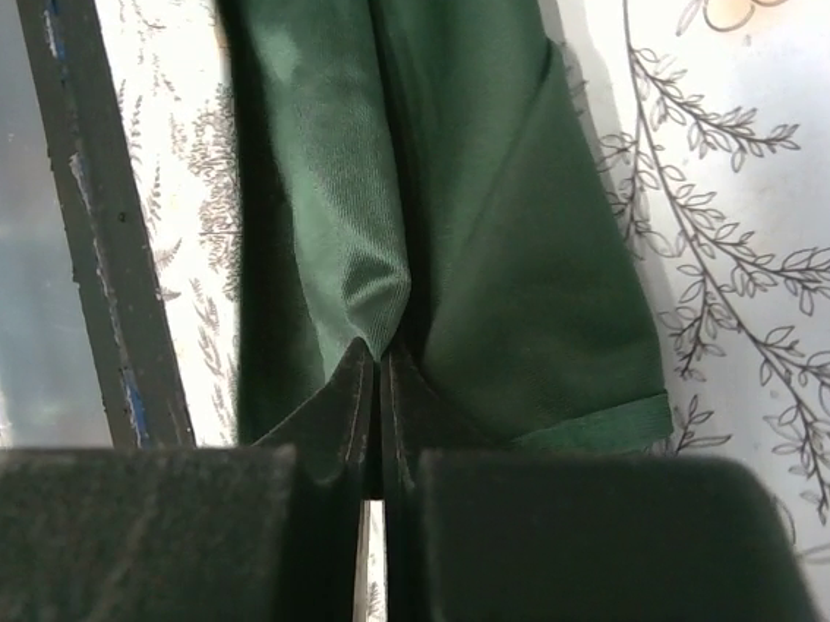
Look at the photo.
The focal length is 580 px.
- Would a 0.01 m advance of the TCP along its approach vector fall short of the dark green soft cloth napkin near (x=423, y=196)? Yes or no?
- yes
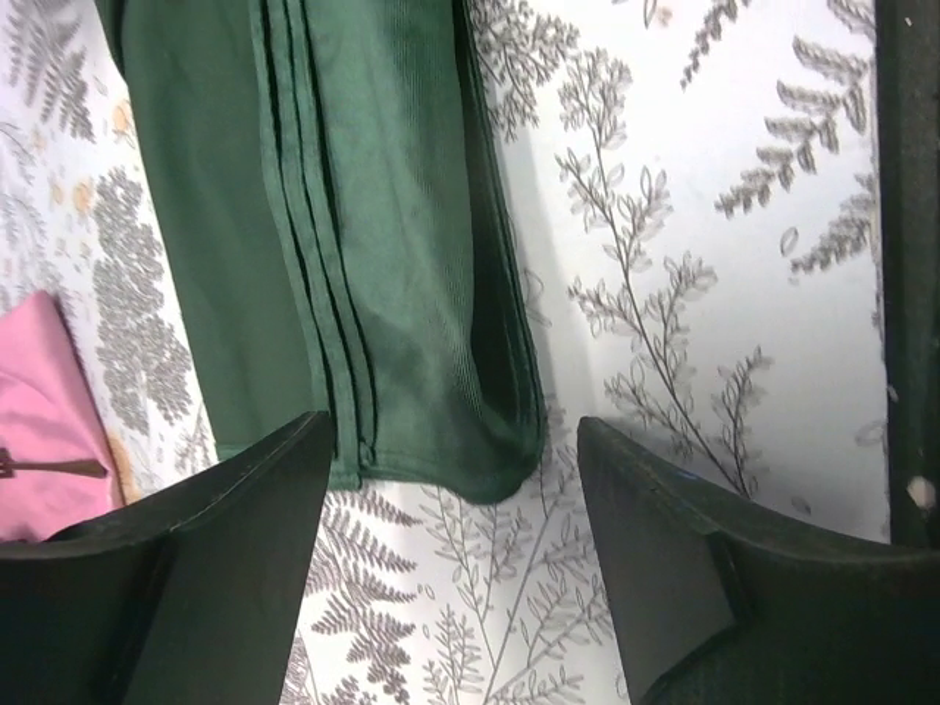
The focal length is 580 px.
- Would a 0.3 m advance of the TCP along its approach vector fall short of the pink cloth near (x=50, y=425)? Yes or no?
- no
